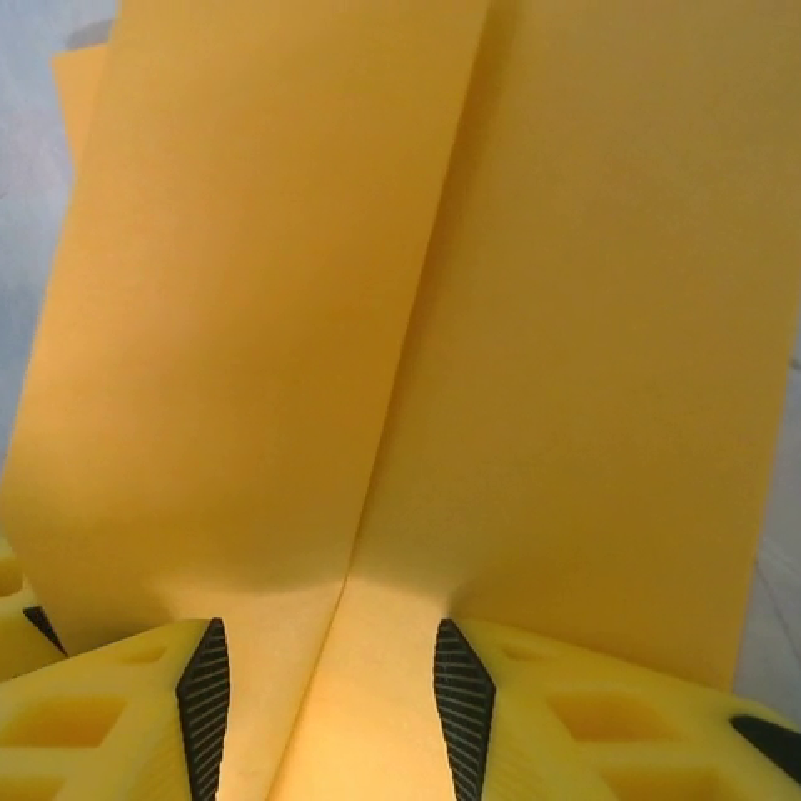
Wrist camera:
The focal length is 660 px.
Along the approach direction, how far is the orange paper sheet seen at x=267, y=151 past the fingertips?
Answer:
around 0.010 meters
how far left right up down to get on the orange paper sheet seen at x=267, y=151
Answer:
left 0.008 meters and up 0.065 meters
